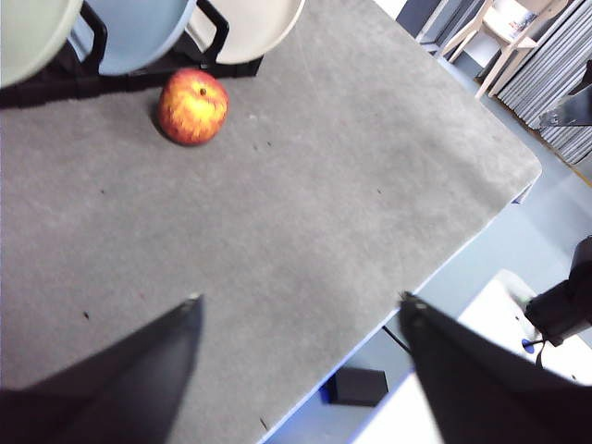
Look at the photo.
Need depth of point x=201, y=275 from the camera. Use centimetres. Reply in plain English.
Along the camera's viewing axis, point x=201, y=275 is 38.0 cm out.
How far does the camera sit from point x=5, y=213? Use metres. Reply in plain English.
The z-distance from the camera to point x=5, y=213 is 0.338 m.
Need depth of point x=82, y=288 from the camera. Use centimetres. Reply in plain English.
The range from the camera to point x=82, y=288 is 32.9 cm.
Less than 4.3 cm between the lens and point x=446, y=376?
No
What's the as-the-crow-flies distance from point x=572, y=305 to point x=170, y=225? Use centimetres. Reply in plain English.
In the real scene, point x=572, y=305 and point x=170, y=225 are separated by 45.8 cm, point to point.
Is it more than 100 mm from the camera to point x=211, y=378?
Yes
